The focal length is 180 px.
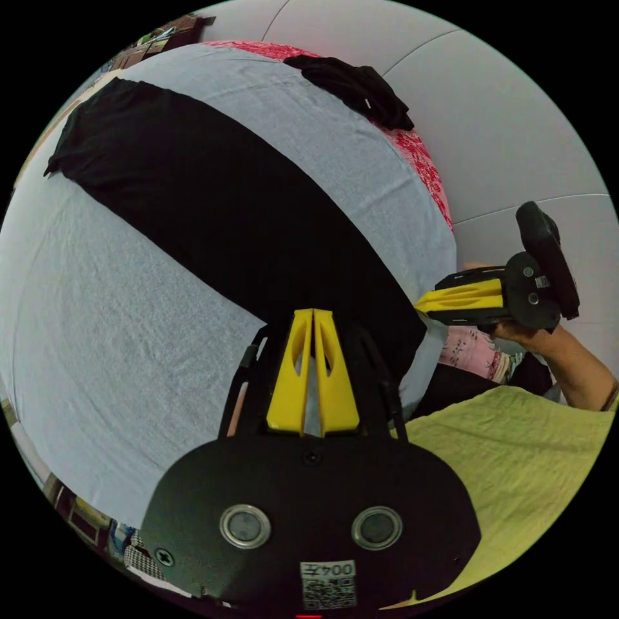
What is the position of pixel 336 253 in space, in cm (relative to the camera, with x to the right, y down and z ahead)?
(2.9, -8.2, 22.7)

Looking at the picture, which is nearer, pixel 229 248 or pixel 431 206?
pixel 229 248

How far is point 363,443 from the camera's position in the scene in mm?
48

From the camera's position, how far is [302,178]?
20.7 cm

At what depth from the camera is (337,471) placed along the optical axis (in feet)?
0.135

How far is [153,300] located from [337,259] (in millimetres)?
228

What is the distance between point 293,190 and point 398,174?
26.1 centimetres

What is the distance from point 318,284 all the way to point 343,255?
55mm

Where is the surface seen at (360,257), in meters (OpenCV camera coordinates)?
(0.066, -0.082, 0.241)

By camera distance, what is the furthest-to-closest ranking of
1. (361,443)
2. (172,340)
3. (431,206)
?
(431,206), (172,340), (361,443)

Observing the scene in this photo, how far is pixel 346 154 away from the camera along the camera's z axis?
0.241 metres

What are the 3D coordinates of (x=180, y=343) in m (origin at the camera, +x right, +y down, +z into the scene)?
(-0.145, 0.031, 0.164)

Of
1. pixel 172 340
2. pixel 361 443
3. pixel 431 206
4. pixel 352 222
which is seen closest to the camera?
pixel 361 443

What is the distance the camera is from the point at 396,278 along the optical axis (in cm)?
27.6

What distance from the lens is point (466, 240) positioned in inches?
24.03

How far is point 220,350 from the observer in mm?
182

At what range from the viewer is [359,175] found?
25.0cm

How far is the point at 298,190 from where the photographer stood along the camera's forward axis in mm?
205

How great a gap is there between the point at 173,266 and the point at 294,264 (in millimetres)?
140

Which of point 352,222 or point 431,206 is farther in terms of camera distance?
point 431,206

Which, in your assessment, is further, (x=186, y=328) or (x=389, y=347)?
(x=389, y=347)

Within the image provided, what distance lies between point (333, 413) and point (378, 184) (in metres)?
0.359

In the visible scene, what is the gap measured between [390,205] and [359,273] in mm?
166
